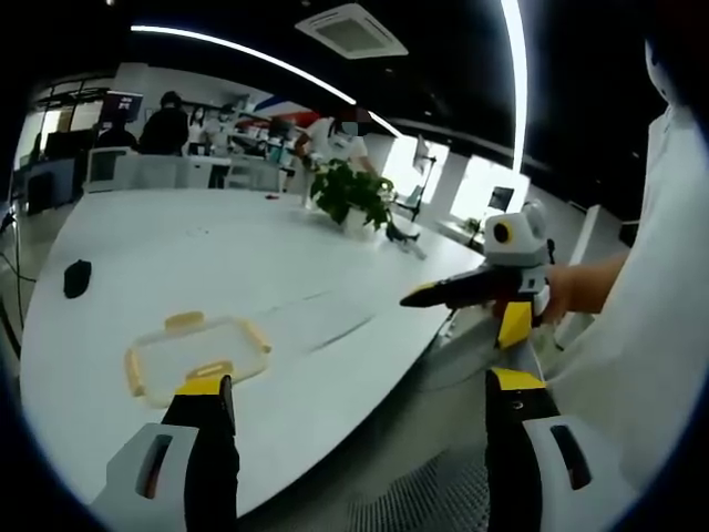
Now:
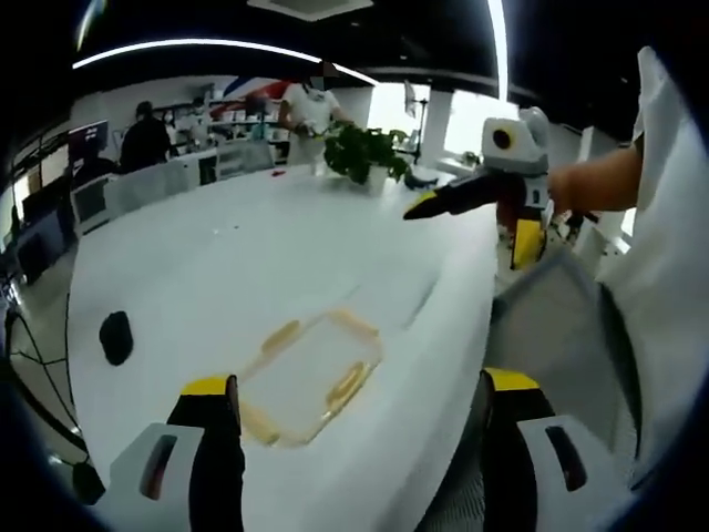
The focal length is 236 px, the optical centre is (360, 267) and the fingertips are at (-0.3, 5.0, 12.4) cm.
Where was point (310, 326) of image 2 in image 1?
[217, 324]
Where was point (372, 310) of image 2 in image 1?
[280, 331]
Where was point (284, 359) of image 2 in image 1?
[181, 341]
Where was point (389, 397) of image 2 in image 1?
[250, 404]
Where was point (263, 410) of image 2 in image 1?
[144, 369]
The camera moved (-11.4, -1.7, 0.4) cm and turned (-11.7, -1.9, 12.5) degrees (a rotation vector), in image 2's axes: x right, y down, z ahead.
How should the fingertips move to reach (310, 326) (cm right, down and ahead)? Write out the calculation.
Match in image 1: (217, 324)
Lens distortion: too large to triangulate
Depth by eye ~ 31.3 cm
Right of the camera ~ -6.9 cm
Down from the camera ~ 8.2 cm
From the fingertips = (right, down, depth) - fingertips = (-6.9, 8.2, 31.3) - (-0.3, 5.0, 12.4) = (-6.6, 3.2, 18.9) cm
Between the fingers? no
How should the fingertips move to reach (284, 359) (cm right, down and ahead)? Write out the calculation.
Match in image 1: (181, 341)
Lens distortion: too large to triangulate
Depth by eye ~ 26.1 cm
Right of the camera ~ -9.3 cm
Down from the camera ~ 11.3 cm
From the fingertips = (right, down, depth) - fingertips = (-9.3, 11.3, 26.1) - (-0.3, 5.0, 12.4) = (-9.0, 6.3, 13.7) cm
Between the fingers? no
